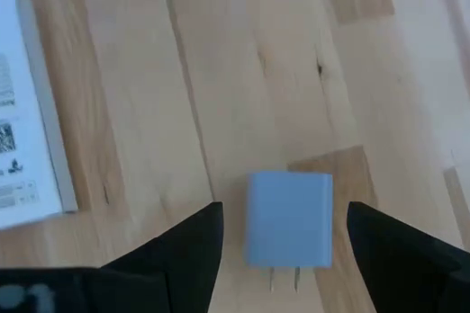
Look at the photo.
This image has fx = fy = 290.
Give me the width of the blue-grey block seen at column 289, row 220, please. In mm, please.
41
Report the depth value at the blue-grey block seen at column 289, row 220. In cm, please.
13.9
